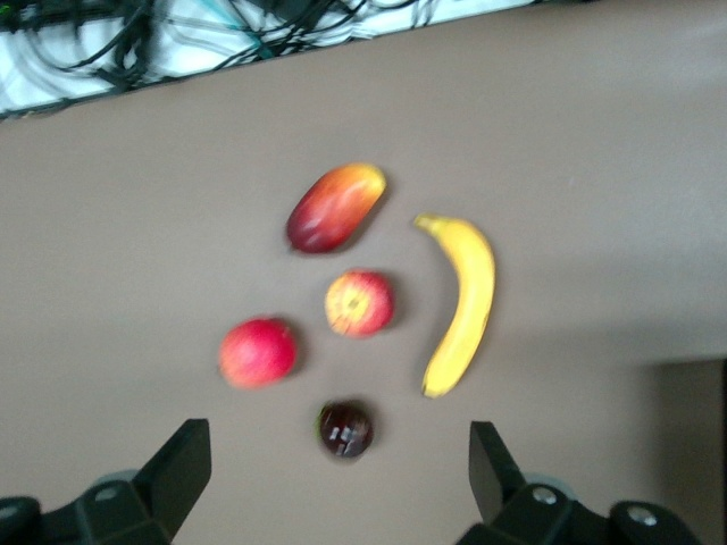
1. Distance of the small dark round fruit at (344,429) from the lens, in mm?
Roughly 450 millimetres.
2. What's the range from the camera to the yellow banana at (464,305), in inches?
Roughly 17.3 inches.
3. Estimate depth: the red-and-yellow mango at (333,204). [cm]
Roughly 44.5 centimetres.
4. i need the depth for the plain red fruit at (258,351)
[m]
Roughly 0.452 metres.
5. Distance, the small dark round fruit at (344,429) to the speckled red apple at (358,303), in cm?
Roughly 13.3 centimetres.
